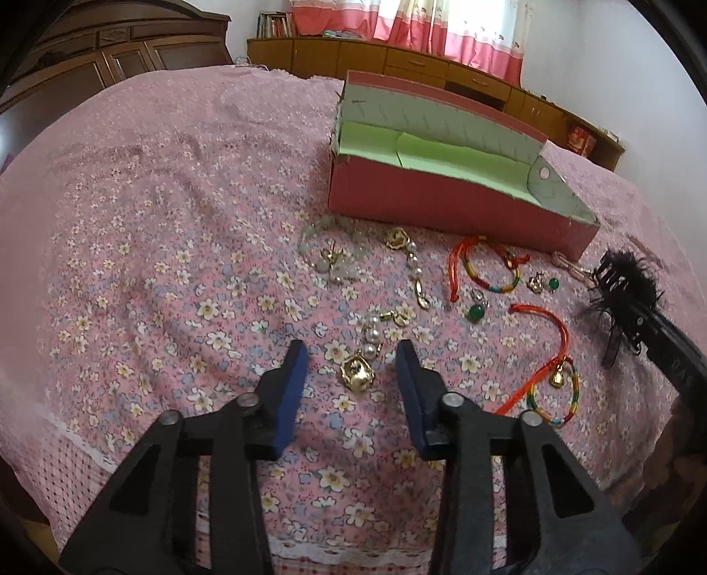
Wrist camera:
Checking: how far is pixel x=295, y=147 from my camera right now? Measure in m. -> approximately 0.229 m
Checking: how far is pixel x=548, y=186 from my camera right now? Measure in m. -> approximately 0.249 m
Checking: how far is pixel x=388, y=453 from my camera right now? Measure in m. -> approximately 0.084 m
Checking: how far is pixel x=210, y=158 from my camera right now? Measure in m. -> approximately 0.204 m
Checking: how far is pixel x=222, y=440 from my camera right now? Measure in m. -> approximately 0.057 m
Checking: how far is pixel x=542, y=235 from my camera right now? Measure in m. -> approximately 0.178 m
